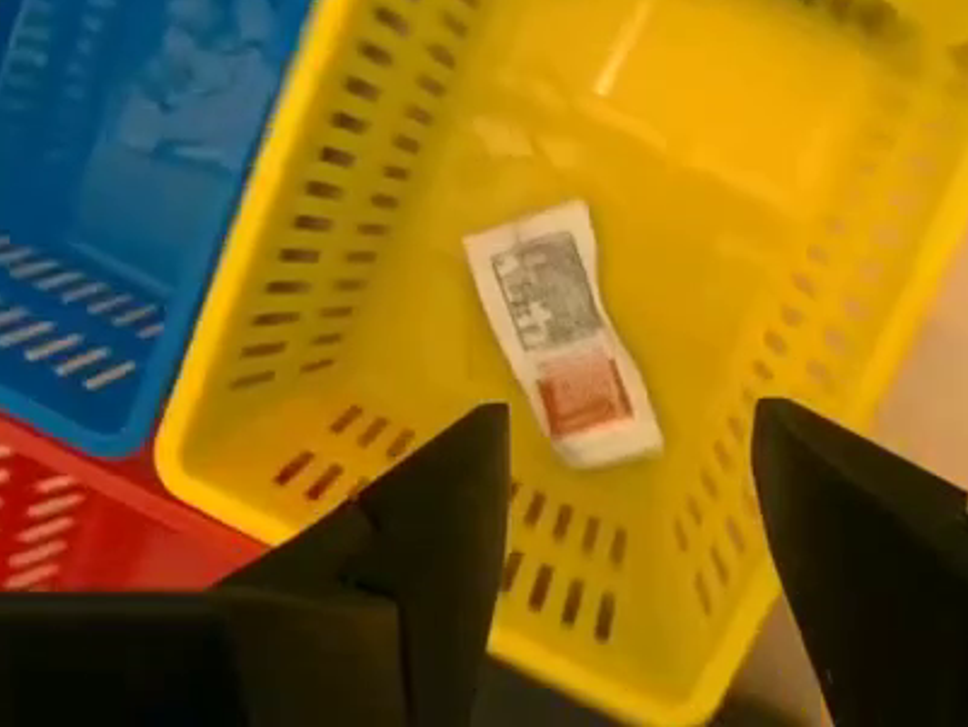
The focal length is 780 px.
How broad is the white printed packet seen at (532, 254) in centimeters? Format: JSON
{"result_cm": 2.6}

Quick question, how long is the white printed packet seen at (532, 254) in centimeters? Format: JSON
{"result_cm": 6.0}

